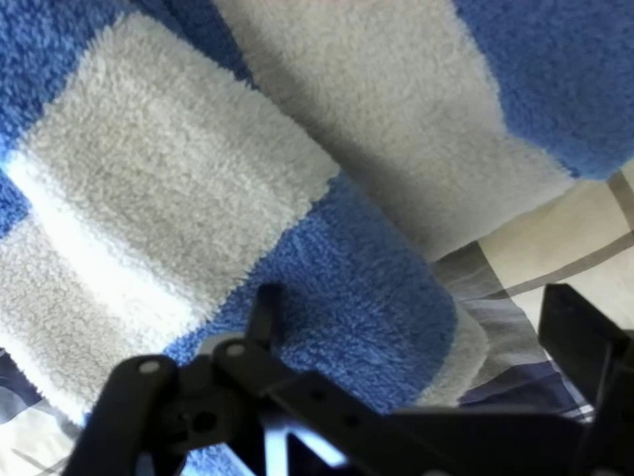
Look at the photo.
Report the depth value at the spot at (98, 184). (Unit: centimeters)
about 15.1 centimeters
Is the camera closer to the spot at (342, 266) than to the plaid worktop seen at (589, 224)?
yep
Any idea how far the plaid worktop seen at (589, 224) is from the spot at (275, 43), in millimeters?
about 199 millimeters
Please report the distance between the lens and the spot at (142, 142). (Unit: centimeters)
about 14.8 centimeters
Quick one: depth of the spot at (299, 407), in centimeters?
about 8.8 centimeters
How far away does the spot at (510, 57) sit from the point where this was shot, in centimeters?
about 14.9 centimeters
